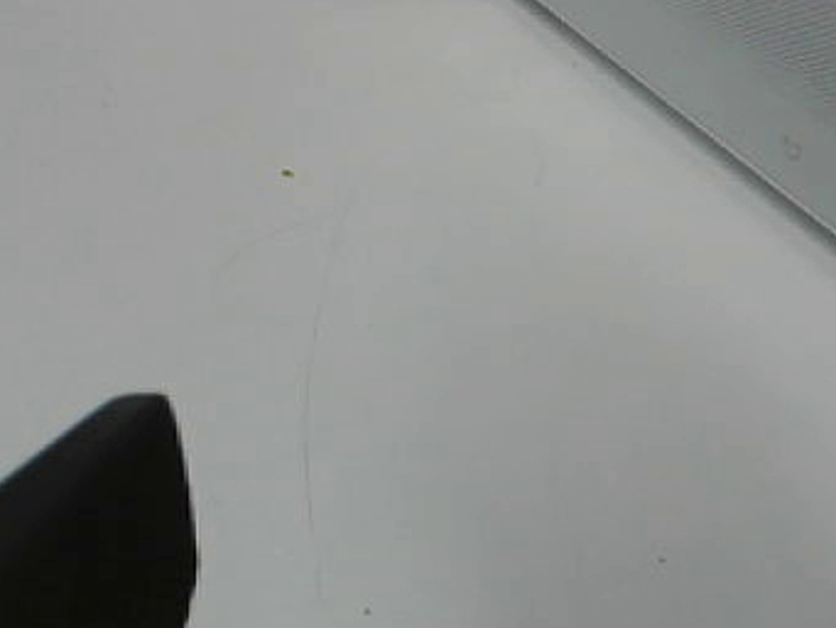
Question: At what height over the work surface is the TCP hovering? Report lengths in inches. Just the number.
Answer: 9.8

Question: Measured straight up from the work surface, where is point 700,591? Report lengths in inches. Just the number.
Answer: 0.0

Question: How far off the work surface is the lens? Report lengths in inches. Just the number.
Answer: 14.2

